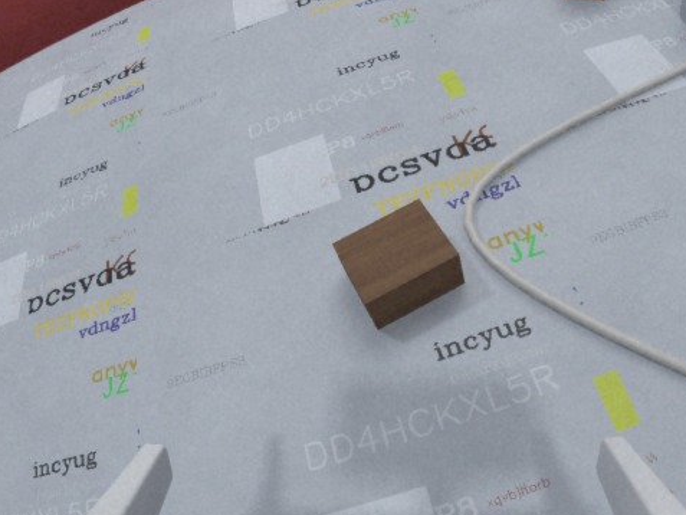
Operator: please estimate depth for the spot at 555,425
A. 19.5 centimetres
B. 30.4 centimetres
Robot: A.
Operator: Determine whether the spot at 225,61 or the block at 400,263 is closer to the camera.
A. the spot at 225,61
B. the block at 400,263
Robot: B.
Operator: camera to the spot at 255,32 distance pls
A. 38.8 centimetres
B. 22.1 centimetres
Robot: A.
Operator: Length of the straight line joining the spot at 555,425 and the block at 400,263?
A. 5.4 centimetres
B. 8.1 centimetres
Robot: B.
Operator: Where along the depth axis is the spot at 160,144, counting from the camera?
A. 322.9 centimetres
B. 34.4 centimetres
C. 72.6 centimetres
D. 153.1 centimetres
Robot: B.
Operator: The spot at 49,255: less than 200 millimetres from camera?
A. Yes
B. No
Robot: B.
